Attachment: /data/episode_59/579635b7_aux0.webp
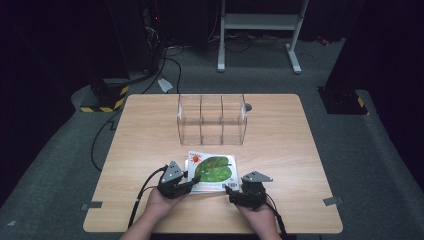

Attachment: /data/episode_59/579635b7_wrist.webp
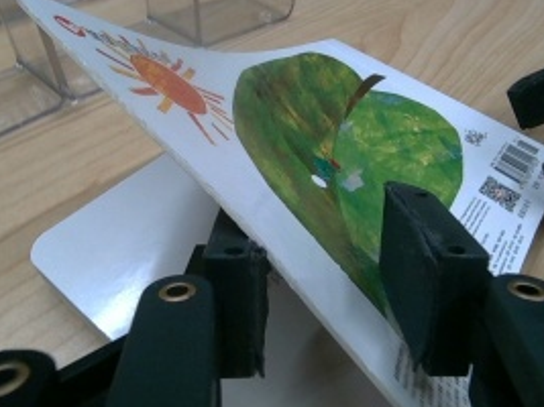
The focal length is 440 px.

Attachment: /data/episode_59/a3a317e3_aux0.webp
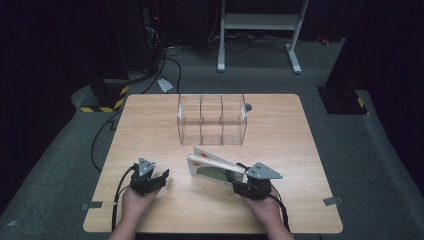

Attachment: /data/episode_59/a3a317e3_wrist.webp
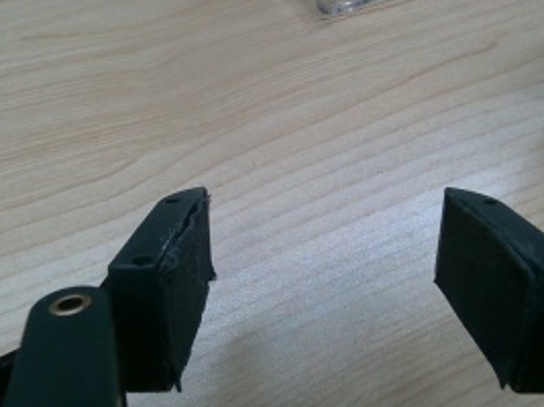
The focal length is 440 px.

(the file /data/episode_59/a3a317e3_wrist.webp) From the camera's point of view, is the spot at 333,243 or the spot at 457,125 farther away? The spot at 457,125.
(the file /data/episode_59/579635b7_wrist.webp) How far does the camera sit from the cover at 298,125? 164 mm.
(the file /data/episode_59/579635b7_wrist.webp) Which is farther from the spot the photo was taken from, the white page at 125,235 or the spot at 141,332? The white page at 125,235.
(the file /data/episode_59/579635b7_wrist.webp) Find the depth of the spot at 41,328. 143 mm.
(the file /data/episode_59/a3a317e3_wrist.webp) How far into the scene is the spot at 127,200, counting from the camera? 149 mm.
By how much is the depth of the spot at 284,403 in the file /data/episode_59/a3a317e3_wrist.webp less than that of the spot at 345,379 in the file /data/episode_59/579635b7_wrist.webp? 26 mm.
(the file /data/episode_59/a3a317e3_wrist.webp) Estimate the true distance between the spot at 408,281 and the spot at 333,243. 25 mm.
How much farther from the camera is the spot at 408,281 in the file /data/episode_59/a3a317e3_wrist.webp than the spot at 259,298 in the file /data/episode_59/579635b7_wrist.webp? 48 mm.
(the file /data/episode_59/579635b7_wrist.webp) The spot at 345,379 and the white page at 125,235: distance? 94 mm.
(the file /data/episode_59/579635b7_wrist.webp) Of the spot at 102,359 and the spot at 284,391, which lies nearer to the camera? The spot at 102,359.
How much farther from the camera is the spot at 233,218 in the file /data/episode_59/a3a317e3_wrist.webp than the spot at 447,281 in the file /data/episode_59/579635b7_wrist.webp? 71 mm.
